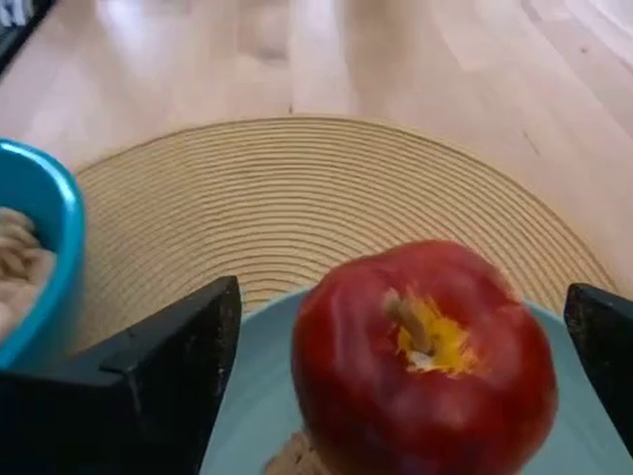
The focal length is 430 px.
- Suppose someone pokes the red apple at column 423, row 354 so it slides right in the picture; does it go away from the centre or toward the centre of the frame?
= away from the centre
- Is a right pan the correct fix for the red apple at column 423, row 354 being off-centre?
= yes
